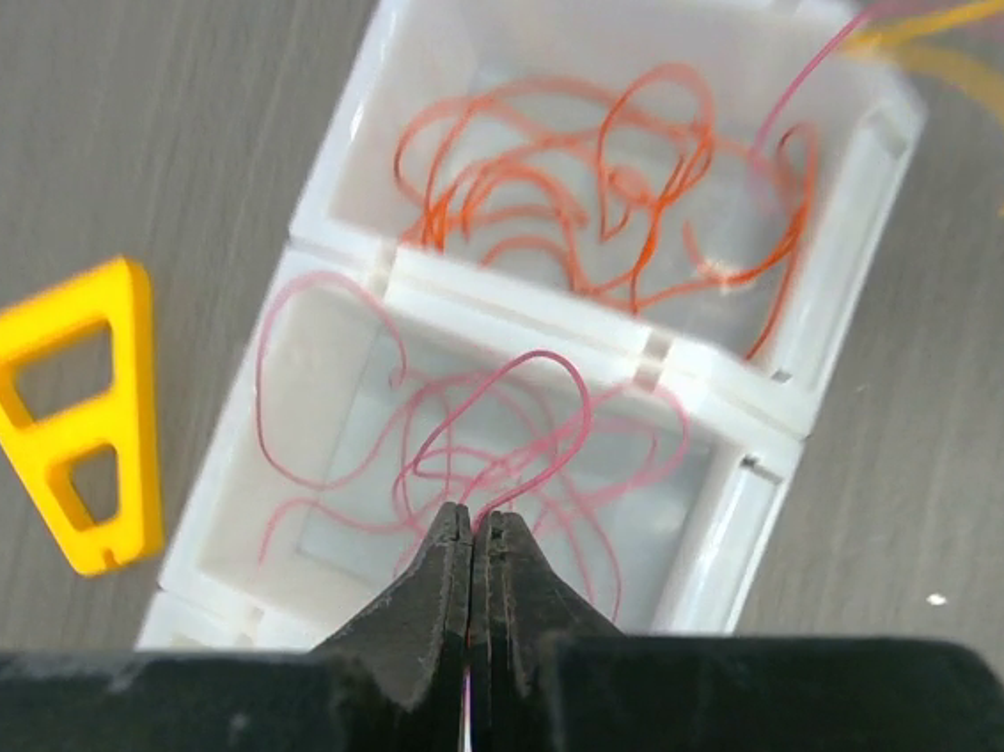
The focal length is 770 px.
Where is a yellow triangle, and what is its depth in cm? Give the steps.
Pixel: (103, 300)
Edges: (39, 295), (157, 550)
Apparent size = sqrt((157 - 39)**2 + (550 - 295)**2) = 281 px
Physical size ~ 12.5 cm
Distance from the camera = focal length * physical size / apparent size = 770 * 12.5 / 281 = 34.3 cm
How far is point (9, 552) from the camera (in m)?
0.35
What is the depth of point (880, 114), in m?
0.25
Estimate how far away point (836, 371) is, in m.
0.29
